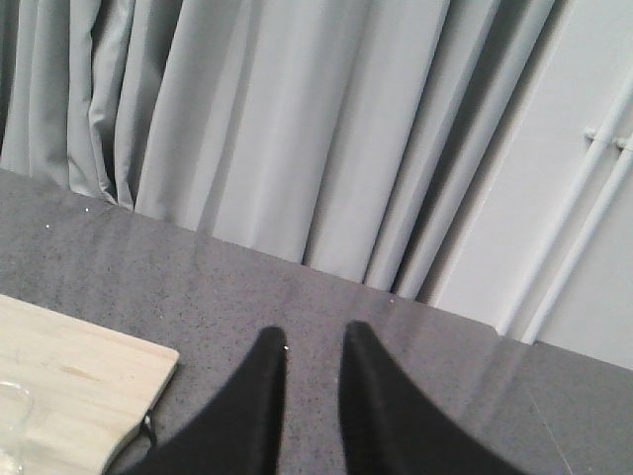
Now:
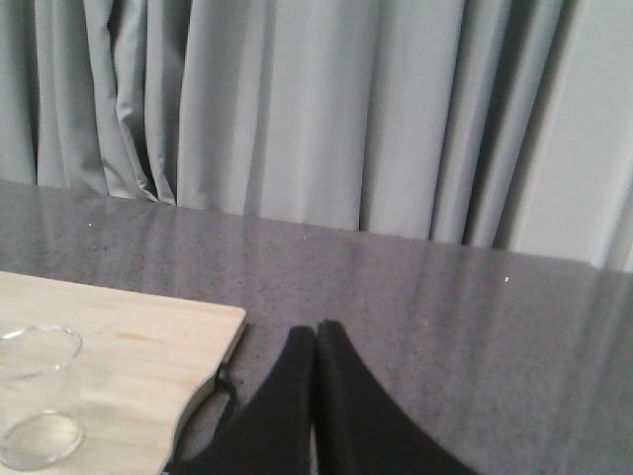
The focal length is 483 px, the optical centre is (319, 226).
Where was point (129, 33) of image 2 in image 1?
[111, 44]
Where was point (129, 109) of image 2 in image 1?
[101, 115]
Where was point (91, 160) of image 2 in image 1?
[57, 154]
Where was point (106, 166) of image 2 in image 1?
[71, 162]
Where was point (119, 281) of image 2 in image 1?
[67, 300]
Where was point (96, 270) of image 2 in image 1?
[48, 284]
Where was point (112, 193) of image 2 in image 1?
[73, 188]
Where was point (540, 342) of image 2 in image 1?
hidden
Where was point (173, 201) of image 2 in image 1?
[131, 207]
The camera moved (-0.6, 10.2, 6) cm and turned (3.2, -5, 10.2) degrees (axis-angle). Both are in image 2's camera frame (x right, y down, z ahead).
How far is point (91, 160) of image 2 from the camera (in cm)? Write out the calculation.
In image 1: (57, 154)
Lens distortion: small
With the camera's turn undone = (57, 154) rotated by (-3.2, 5, -10.2) degrees = (104, 225)
Parallax in y = 225 − 160 = 65 px
Pixels from centre = 225 − 226 = -1 px
Depth = (focal length × move down − pixels from centre × move ahead) / parallax = (483 × 10.2 − (-1) × 6) / 65 = (4926.6 − (-6)) / 65 = 4932.6 / 65 = 75.9 cm
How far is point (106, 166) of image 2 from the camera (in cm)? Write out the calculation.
In image 1: (71, 162)
Lens distortion: small
With the camera's turn undone = (71, 162) rotated by (-3.2, 5, -10.2) degrees = (118, 230)
Parallax in y = 230 − 166 = 64 px
Pixels from centre = 230 − 226 = 4 px
Depth = (focal length × move down − pixels from centre × move ahead) / parallax = (483 × 10.2 − 4 × 6) / 64 = (4926.6 − 24) / 64 = 4902.6 / 64 = 76.6 cm
